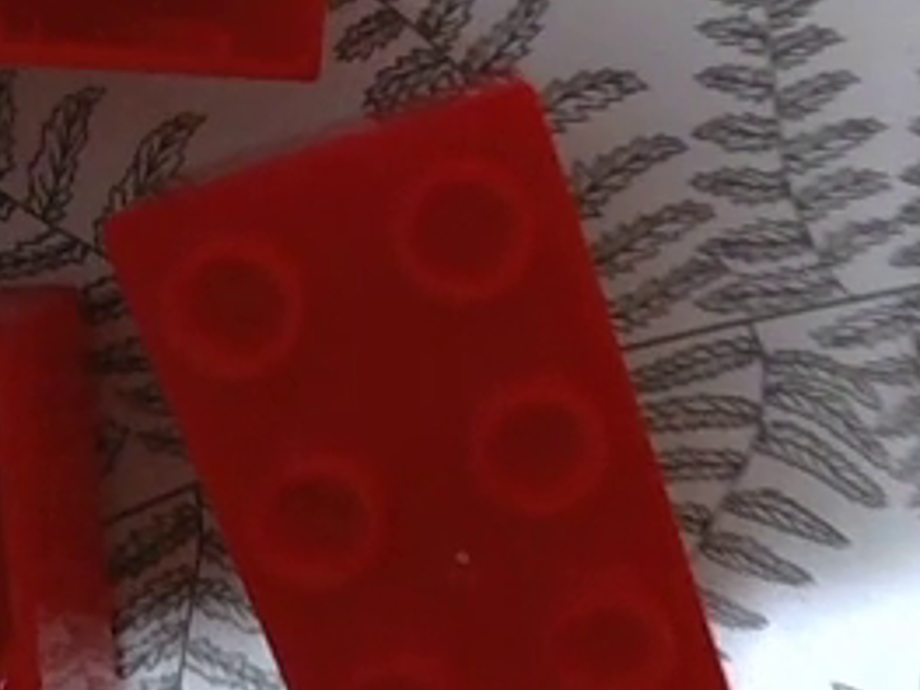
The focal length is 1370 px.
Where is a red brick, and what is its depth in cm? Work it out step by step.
Position in the image: (439, 509)
Opposite edges: (253, 602), (657, 455)
Apparent span = √((657 − 253)² + (602 − 455)²) = 430 px
Actual span ≈ 3.1 cm
Distance from the camera = focal length × actual span ÷ apparent span = 1370 × 3.1 ÷ 430 = 9.9 cm
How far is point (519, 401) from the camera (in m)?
0.094
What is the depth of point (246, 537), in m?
0.096
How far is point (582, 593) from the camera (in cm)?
9.9
